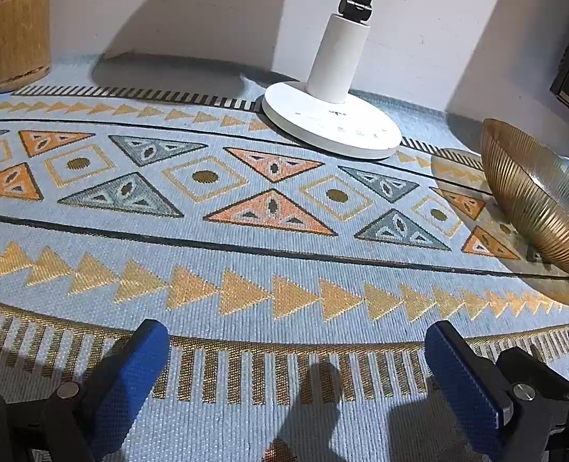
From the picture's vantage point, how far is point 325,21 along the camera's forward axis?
346mm

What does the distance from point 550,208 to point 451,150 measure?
21.2 centimetres

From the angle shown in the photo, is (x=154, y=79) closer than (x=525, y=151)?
Yes

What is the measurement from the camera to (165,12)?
1.048ft

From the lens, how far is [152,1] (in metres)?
0.305

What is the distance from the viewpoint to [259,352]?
0.460 feet

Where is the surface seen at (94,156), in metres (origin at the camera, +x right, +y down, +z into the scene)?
(-0.144, -0.057, 0.210)

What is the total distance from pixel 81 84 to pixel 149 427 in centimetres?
36.2

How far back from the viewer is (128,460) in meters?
0.090

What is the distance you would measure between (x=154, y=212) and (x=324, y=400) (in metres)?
0.142

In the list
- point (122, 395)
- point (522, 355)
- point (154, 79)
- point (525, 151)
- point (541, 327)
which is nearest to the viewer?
point (122, 395)

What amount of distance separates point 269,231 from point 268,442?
12.2 cm

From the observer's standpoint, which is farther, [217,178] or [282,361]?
[217,178]

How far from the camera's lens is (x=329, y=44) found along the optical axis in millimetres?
304

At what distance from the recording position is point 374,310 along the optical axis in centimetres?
17.3

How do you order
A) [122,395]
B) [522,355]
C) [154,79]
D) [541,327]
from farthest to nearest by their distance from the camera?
1. [154,79]
2. [541,327]
3. [522,355]
4. [122,395]

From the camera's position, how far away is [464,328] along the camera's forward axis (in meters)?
0.177

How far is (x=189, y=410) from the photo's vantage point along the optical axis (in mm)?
113

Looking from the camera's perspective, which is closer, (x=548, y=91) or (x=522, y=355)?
(x=522, y=355)

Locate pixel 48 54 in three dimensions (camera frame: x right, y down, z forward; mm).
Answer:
(-308, -227, 287)

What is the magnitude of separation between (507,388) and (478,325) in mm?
138

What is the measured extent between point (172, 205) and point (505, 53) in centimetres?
51.2

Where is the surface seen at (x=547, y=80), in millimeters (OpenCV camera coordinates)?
(457, -265, 375)
